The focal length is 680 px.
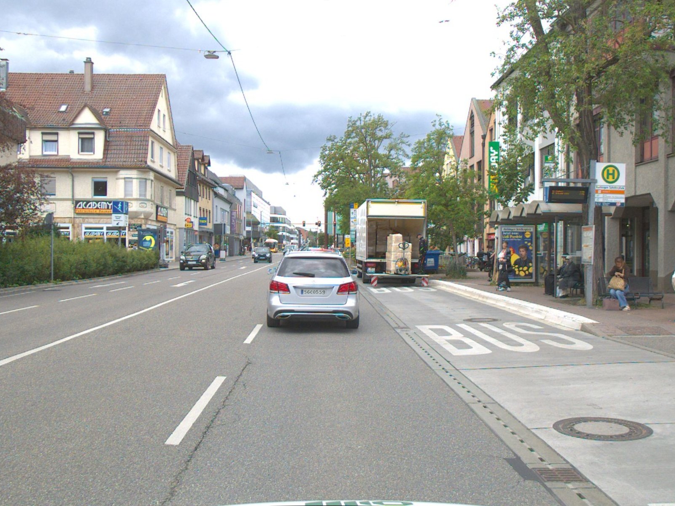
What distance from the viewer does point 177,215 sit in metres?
68.0

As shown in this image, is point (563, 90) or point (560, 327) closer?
point (560, 327)

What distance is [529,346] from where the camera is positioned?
1074cm

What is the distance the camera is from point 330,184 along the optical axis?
79.5 meters

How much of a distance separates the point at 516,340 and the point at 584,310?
475cm

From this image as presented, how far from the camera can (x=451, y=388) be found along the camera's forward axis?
773 cm

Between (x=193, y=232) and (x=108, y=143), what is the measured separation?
22.4 m

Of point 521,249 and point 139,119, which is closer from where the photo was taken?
point 521,249

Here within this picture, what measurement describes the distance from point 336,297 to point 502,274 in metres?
11.1

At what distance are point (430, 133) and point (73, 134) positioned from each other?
1186 inches

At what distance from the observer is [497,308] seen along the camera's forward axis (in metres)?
17.2

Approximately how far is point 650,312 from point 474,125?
54.8 metres

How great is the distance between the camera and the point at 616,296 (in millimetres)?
16355

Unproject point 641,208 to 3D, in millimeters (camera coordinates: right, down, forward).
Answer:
(12677, -1780, 28667)

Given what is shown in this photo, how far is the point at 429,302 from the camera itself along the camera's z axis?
63.2 feet

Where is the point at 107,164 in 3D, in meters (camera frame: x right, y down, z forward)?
(-17.47, -6.42, 51.34)

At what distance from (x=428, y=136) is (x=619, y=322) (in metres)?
24.3

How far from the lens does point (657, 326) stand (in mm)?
12473

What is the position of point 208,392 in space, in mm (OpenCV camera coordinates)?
(-1392, 1432, 7318)

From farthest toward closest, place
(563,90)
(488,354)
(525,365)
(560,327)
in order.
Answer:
(563,90), (560,327), (488,354), (525,365)

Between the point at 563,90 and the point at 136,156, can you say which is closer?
the point at 563,90

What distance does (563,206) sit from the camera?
19871 mm

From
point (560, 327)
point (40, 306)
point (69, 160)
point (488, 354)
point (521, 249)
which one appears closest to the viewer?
point (488, 354)
